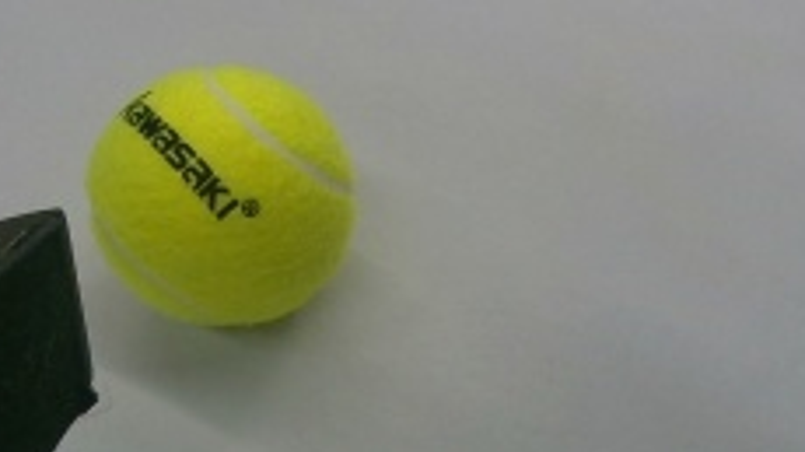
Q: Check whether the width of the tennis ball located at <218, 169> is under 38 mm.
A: No.
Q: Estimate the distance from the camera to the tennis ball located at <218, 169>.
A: 167 mm.
